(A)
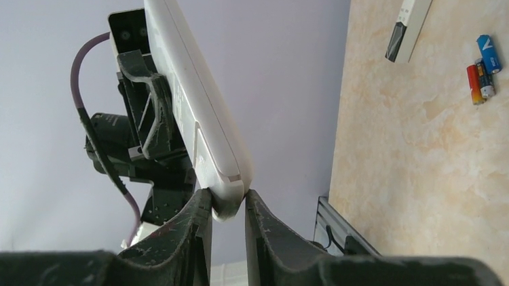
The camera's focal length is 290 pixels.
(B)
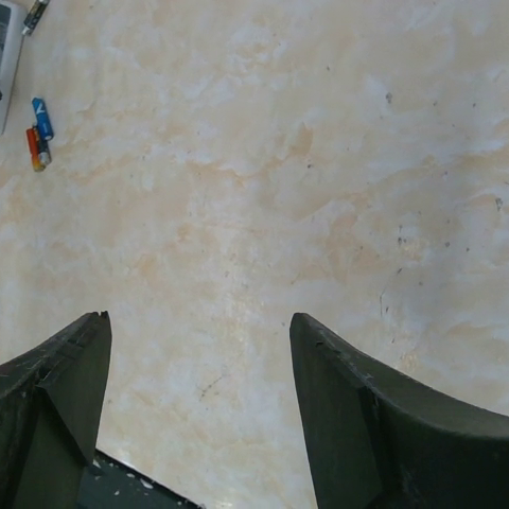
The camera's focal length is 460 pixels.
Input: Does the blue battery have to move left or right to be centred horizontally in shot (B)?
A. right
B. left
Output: A
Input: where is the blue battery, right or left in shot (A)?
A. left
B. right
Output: B
